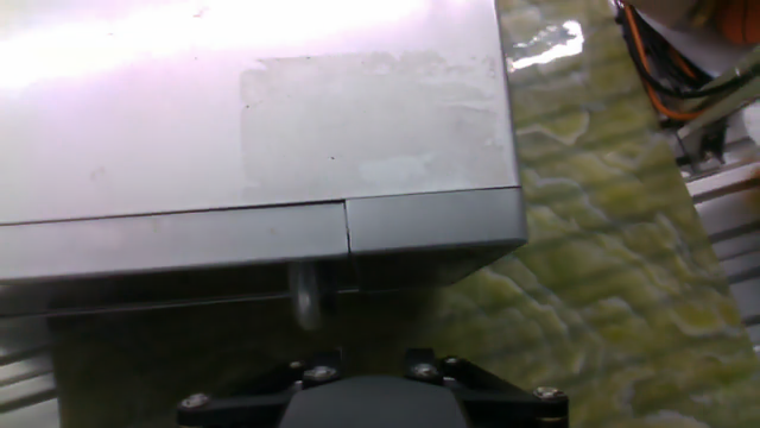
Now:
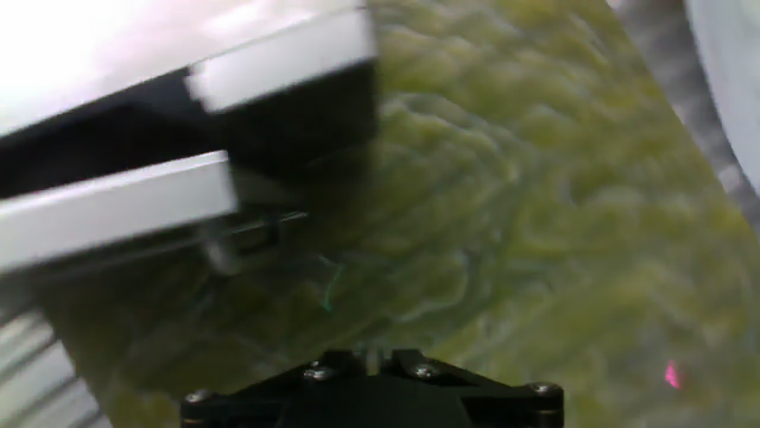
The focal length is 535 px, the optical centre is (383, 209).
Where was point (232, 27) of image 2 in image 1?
[393, 175]
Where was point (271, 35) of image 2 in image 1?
[429, 193]
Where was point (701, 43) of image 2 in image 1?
out of view
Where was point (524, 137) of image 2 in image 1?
[591, 326]
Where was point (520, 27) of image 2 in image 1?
[608, 218]
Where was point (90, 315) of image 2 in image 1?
[98, 382]
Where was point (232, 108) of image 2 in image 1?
[370, 252]
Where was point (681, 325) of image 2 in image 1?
out of view
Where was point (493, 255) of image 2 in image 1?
out of view
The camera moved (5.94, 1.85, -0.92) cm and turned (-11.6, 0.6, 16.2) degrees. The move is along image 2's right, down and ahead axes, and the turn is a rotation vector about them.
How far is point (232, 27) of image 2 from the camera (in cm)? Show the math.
Match in image 1: (393, 175)
Lens distortion: small
With the camera's turn undone = (393, 175) rotated by (11.6, -0.6, -16.2) degrees = (362, 64)
Disparity in x = 362 − 232 = 130 px
Pixels from centre = 362 − 383 = -21 px
Depth = (focal length × move right − pixels from centre × move ahead) / disparity = (535 × 5.94 − (-21) × (-0.92)) / 130 = (3177.9 − 19.32) / 130 = 3158.58 / 130 = 24.3 cm
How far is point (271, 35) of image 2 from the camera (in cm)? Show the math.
Match in image 1: (429, 193)
Lens distortion: small
With the camera's turn undone = (429, 193) rotated by (11.6, -0.6, -16.2) degrees = (403, 72)
Disparity in x = 403 − 271 = 132 px
Pixels from centre = 403 − 383 = 20 px
Depth = (focal length × move right − pixels from centre × move ahead) / disparity = (535 × 5.94 − 20 × (-0.92)) / 132 = (3177.9 − (-18.4)) / 132 = 3196.3 / 132 = 24.2 cm
